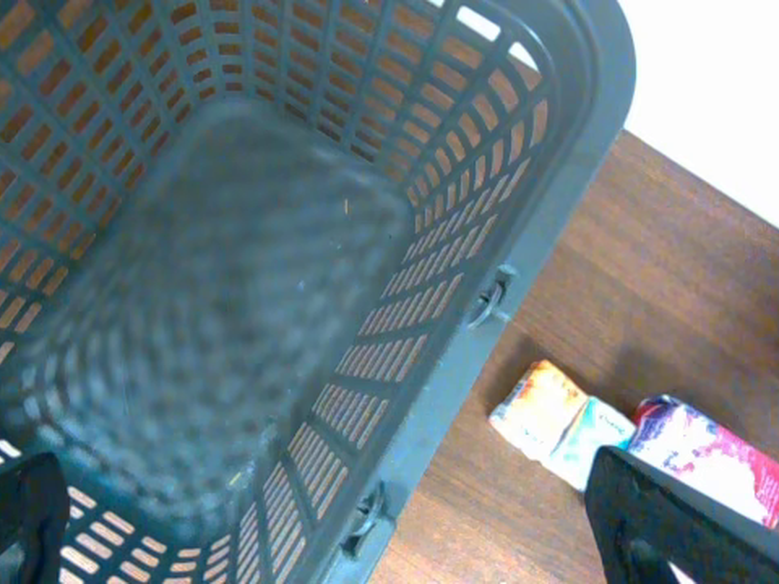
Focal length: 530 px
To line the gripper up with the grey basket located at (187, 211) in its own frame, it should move 12.8 centimetres to the left and 7.0 centimetres down.
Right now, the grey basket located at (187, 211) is 41.1 centimetres from the gripper tips.
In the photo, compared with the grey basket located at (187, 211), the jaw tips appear lower.
